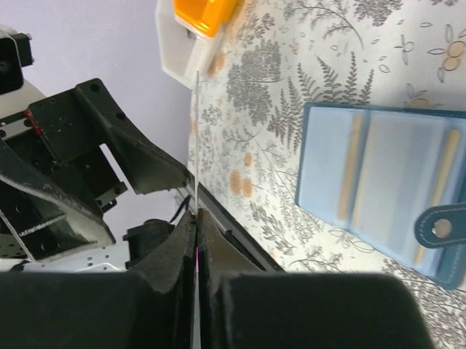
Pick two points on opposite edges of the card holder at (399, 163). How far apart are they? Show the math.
Physical span ≈ 9.8 cm
Edge pixels: (393, 258), (404, 109)
Span in the image = √((404 - 393)² + (258 - 109)²) = 149 px
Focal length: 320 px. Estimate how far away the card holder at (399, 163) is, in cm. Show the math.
Distance from the camera = focal length · physical span / span in the image = 320 · 9.8 / 149 = 21.0 cm
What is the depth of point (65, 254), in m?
0.201
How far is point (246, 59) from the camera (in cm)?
43.0
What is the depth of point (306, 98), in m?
0.311
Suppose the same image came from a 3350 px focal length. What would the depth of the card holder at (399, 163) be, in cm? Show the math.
Distance from the camera = focal length · physical span / span in the image = 3350 · 9.8 / 149 = 220.3 cm
